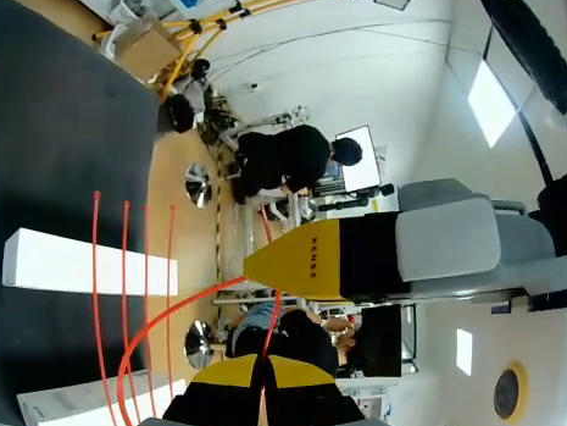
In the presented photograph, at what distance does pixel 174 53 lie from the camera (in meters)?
1.107

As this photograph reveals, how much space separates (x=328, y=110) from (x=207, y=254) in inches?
94.10

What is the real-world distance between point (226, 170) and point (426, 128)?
10.548ft

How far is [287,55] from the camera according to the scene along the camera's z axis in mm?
2224

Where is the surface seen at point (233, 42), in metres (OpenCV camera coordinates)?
(-0.418, -1.601, 1.971)

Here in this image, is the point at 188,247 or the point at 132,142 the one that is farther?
the point at 188,247

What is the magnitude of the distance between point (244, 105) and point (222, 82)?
499mm

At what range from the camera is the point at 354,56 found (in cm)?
227.4

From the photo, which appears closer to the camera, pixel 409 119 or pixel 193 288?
pixel 193 288

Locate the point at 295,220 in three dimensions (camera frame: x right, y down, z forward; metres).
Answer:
(0.090, 0.053, 1.893)

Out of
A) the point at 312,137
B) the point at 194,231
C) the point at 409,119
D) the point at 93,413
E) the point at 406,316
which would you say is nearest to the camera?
the point at 93,413

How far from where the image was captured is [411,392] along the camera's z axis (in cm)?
340.8

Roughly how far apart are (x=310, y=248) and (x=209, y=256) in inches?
80.97

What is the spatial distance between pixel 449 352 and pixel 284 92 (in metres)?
4.430

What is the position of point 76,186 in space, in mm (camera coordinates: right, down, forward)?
(-349, -59, 333)

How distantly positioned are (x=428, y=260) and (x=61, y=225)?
45.4 centimetres

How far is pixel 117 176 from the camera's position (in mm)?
429

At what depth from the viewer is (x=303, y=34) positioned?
6.510 ft

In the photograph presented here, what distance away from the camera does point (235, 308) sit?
227.2 cm

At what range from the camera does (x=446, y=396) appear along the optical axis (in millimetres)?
2759

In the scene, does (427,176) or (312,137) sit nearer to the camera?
(312,137)

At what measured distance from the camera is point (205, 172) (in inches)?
85.12

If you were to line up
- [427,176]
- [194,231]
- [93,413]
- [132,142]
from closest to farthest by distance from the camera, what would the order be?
[93,413]
[132,142]
[194,231]
[427,176]
